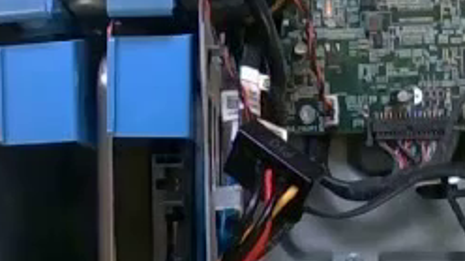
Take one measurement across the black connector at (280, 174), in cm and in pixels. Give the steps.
Actual size ≈ 2.2 cm
Edges: (235, 142), (306, 194)
Apparent size = √((306 − 235)² + (194 − 142)²) = 88 px
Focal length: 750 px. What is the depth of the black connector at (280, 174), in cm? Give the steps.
Distance from the camera = focal length × actual size / apparent size = 750 × 2.2 / 88 = 18.8 cm
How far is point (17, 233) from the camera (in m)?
0.253
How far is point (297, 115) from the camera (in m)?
0.322
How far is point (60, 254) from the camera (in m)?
0.297
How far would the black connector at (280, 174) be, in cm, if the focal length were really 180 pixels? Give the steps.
Distance from the camera = focal length × actual size / apparent size = 180 × 2.2 / 88 = 4.5 cm
